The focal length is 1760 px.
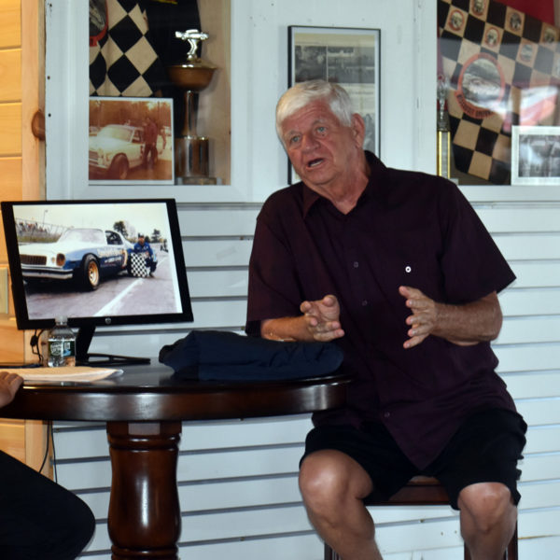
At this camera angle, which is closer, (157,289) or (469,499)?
(469,499)

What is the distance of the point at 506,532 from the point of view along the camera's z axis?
420cm

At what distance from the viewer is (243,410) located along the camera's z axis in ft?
12.4

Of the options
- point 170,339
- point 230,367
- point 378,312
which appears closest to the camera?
point 230,367

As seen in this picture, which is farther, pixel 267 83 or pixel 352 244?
pixel 267 83

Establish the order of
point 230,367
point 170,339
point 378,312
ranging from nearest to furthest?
point 230,367 → point 378,312 → point 170,339

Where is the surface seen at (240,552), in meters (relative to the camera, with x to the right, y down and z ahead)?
(-0.13, 0.91, 5.87)

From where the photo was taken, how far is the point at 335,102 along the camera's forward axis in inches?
197

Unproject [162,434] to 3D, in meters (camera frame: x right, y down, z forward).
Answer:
(-0.26, 0.35, 3.95)

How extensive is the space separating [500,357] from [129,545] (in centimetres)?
259

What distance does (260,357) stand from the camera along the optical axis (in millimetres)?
3989

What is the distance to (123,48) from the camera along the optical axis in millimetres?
5728

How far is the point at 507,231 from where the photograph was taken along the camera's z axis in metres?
6.31

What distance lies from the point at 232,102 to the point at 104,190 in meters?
0.55

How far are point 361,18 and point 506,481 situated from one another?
7.63ft

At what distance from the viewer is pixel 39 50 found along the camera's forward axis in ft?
17.8

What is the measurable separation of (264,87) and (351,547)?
2.06 meters

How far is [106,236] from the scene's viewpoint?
15.9 ft

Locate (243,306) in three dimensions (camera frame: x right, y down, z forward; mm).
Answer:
(-123, 89, 5860)

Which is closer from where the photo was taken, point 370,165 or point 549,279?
point 370,165

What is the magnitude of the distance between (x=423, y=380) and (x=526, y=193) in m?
1.91

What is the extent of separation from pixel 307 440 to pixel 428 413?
0.36 m

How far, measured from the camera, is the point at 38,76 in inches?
213
